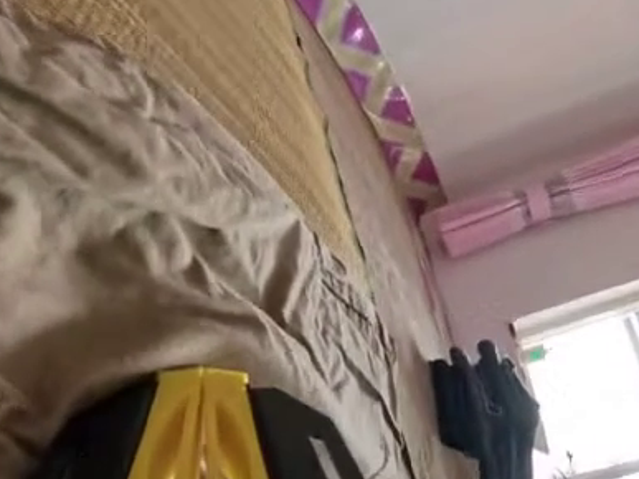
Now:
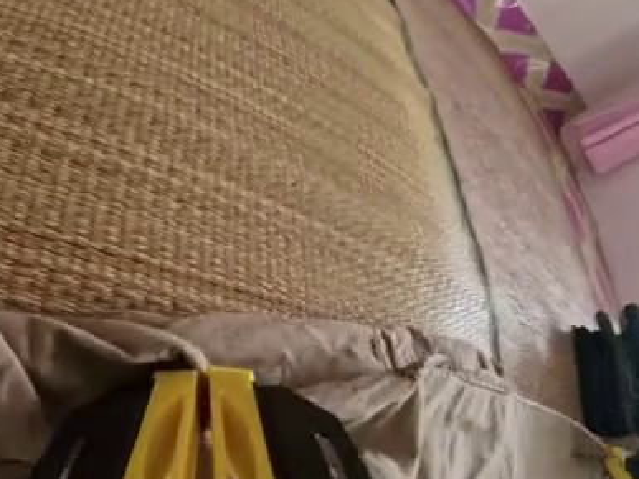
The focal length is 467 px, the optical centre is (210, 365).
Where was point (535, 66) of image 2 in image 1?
[408, 156]
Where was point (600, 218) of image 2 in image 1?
[448, 296]
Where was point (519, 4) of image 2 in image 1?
[405, 97]
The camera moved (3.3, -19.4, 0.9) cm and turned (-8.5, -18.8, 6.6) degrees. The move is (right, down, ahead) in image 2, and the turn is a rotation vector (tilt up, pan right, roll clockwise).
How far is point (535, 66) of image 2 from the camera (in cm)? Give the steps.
In image 1: (408, 156)
Lens distortion: too large to triangulate
Depth ~ 187.5 cm
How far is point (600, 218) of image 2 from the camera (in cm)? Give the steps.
In image 1: (448, 296)
Lens distortion: too large to triangulate
Depth ~ 204.9 cm
